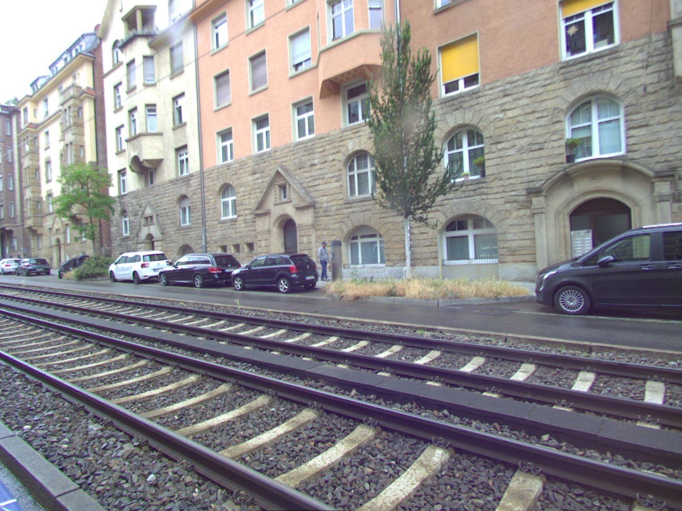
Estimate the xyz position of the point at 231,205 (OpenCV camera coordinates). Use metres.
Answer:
(-6.47, -2.90, 24.71)

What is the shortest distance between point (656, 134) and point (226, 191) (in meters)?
20.2

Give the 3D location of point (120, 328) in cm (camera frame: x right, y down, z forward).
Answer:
(-450, 144, 837)

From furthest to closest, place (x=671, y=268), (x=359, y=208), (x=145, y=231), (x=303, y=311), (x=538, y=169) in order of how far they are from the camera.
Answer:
(x=145, y=231) > (x=359, y=208) > (x=538, y=169) > (x=303, y=311) > (x=671, y=268)

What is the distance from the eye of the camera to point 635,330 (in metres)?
9.13

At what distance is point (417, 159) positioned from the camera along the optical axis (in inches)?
487

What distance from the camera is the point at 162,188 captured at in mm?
28525

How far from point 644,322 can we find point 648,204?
18.0ft

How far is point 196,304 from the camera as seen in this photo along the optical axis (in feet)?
38.6

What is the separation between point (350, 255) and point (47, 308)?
12.0 m

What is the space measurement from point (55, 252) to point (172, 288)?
2979cm

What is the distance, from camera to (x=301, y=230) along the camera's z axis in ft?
67.6

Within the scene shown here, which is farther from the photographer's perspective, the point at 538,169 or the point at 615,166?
the point at 538,169

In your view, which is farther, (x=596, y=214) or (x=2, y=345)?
(x=596, y=214)

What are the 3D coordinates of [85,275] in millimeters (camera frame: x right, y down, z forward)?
(-16026, 1231, 25584)

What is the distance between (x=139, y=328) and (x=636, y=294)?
412 inches

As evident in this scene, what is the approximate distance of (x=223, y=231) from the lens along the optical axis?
24.5 meters

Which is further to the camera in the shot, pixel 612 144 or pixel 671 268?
pixel 612 144

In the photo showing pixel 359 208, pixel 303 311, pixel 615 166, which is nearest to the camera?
pixel 303 311

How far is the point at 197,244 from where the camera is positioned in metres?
26.1

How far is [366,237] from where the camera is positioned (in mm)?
19581

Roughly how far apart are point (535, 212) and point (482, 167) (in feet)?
8.34

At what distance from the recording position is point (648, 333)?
8.92 m
